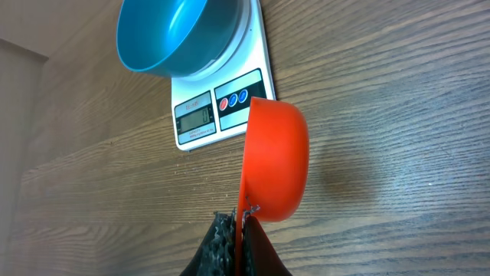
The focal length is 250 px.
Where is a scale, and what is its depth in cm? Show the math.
Position in the image: (213, 93)
Endpoints: (176, 141), (265, 41)
Apparent size = √((265 − 176)² + (141 − 41)²) = 134 px
True size ≈ 17.3 cm
Depth = focal length × true size / apparent size = 250 × 17.3 / 134 = 32.3 cm
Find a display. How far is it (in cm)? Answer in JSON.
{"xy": [196, 119], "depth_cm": 32.1}
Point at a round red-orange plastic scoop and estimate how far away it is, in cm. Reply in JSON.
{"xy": [276, 152], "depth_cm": 10.4}
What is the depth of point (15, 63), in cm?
75.4
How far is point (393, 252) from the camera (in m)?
0.191
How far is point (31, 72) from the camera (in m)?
0.784
